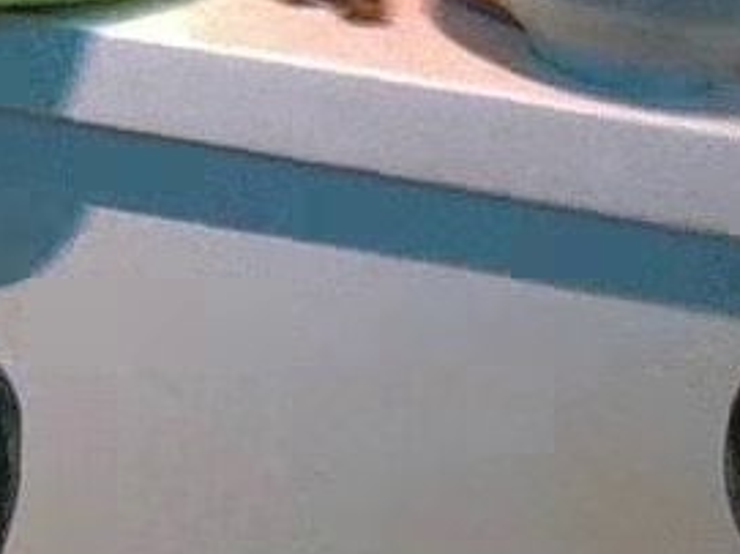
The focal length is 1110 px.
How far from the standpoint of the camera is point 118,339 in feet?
1.463

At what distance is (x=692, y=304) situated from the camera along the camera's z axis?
384 millimetres

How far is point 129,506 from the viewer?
0.495 metres

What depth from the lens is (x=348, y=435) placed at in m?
0.445

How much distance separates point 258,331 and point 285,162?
7.5cm

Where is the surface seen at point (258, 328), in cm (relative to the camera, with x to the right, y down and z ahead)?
(-4.5, 2.0, 42.8)

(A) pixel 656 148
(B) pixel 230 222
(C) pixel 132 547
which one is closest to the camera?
(A) pixel 656 148

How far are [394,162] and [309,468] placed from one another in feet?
0.511

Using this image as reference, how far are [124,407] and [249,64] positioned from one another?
0.178m

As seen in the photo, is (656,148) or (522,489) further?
(522,489)

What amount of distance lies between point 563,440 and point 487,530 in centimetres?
5.8

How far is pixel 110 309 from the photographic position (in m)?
0.439

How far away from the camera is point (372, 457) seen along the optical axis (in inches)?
17.63

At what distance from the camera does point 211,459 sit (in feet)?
1.539

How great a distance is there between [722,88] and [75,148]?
0.225 m

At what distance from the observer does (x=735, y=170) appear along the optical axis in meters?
0.342

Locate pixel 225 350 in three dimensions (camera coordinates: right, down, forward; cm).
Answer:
(-5.9, 2.9, 43.7)

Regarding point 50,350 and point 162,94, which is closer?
point 162,94

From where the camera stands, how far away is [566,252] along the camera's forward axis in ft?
1.261

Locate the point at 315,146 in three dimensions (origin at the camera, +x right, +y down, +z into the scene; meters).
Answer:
(-0.019, -0.043, 0.364)

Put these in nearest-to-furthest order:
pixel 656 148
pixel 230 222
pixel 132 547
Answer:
pixel 656 148 → pixel 230 222 → pixel 132 547

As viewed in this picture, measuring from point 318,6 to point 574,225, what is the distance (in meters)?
0.120
